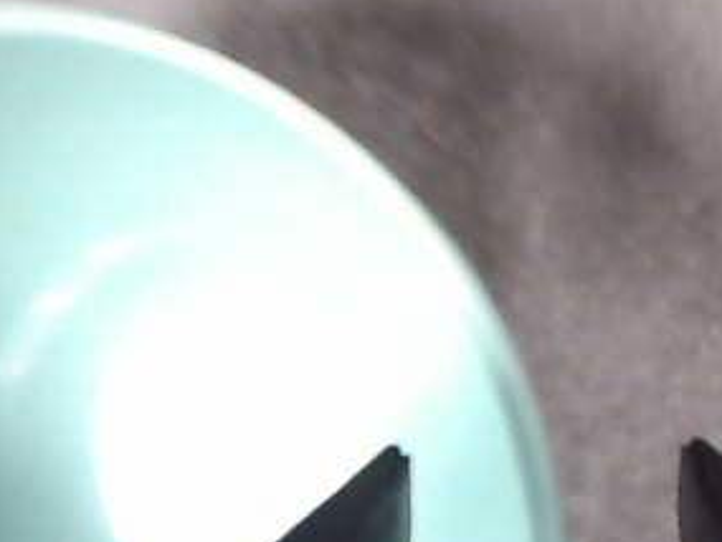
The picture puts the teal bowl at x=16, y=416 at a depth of 18 cm.
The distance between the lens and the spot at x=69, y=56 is 13 cm.
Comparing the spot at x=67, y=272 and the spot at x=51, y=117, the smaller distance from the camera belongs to the spot at x=51, y=117.
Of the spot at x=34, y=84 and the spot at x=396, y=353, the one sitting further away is the spot at x=396, y=353.
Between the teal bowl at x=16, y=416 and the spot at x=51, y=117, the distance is 5 cm.
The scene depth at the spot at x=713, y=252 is 16 cm.
